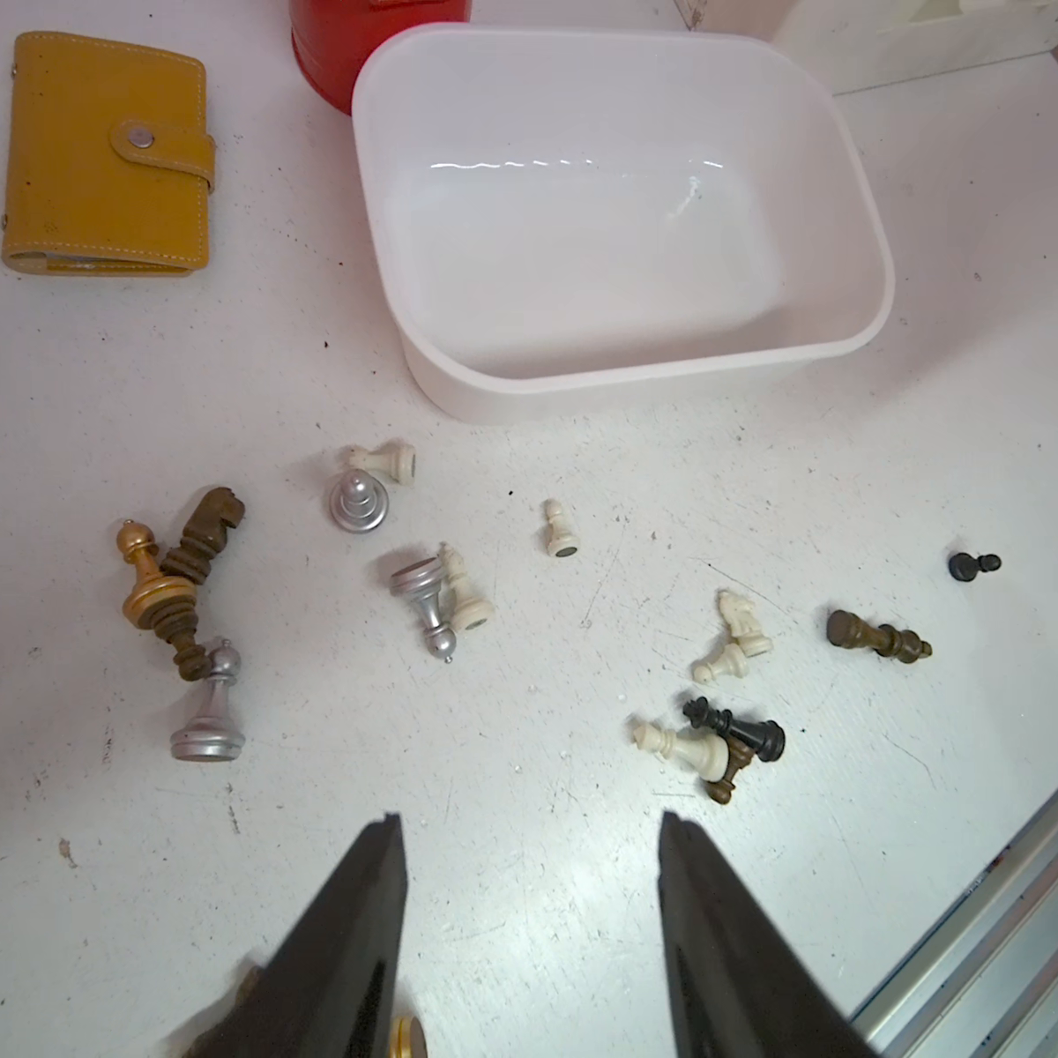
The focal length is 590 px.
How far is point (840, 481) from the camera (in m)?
0.331
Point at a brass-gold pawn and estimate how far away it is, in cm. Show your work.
Pixel: (162, 597)
Edge pixels: (117, 547), (210, 664)
Size in pixels = sqrt((210 - 117)^2 + (664 - 547)^2) = 149 px
True size: about 6.0 cm
Depth = focal length * true size / size in pixels = 590 * 6.0 / 149 = 23.8 cm
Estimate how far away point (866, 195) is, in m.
0.300
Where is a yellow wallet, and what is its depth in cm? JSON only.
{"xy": [108, 156], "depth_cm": 26.0}
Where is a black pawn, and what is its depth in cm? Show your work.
Pixel: (762, 733)
Edge pixels: (688, 702), (784, 749)
Size in pixels = sqrt((784 - 688)^2 + (749 - 702)^2) = 107 px
True size: about 4.6 cm
Depth = focal length * true size / size in pixels = 590 * 4.6 / 107 = 25.4 cm
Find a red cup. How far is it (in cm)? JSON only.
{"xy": [332, 63], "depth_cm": 29.1}
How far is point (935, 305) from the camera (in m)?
0.378
